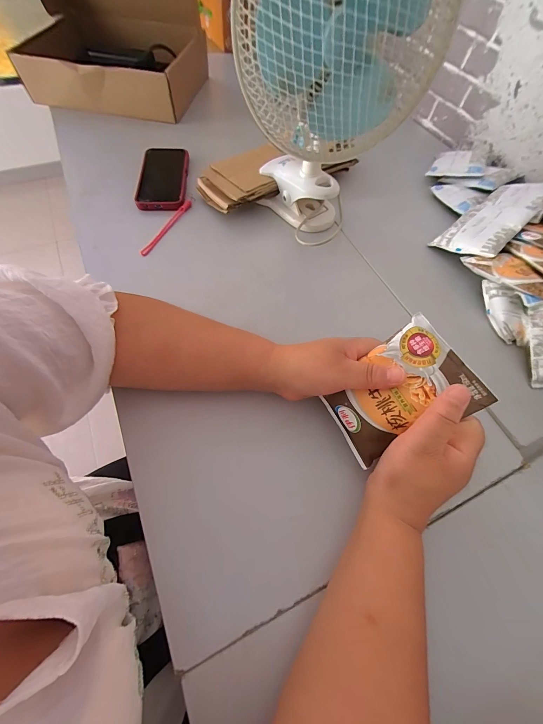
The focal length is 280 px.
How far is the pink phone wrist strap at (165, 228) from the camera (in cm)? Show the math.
Opposite edges: (190, 200), (141, 255)
True size ≈ 12.1 cm
Size in the image = √((190 − 141)² + (255 − 200)²) = 74 px
Depth = focal length × true size / size in the image = 280 × 12.1 / 74 = 45.8 cm
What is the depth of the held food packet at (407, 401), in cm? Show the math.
Opposite edges: (350, 448), (459, 357)
True size ≈ 13.7 cm
Size in the image = √((459 − 350)² + (448 − 357)²) = 142 px
Depth = focal length × true size / size in the image = 280 × 13.7 / 142 = 27.0 cm
